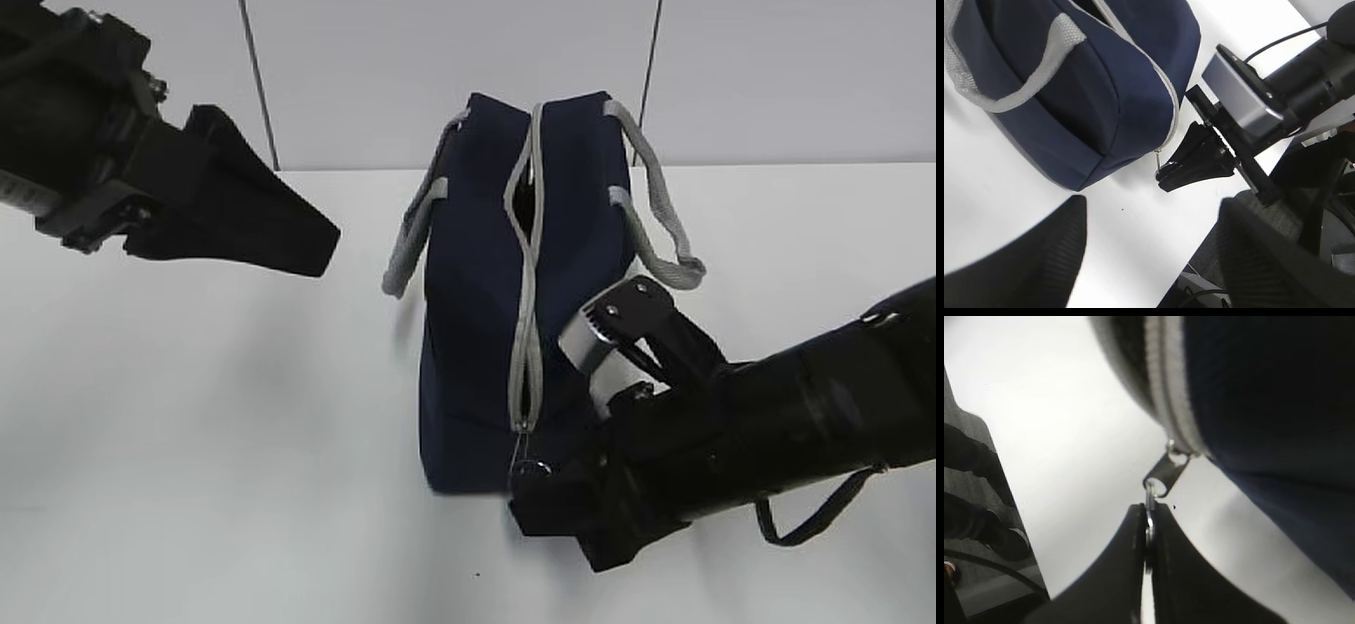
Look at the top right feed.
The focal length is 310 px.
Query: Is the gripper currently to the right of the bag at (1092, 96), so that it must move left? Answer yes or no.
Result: Yes.
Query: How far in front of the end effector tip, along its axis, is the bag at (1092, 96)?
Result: Approx. 3.9in.
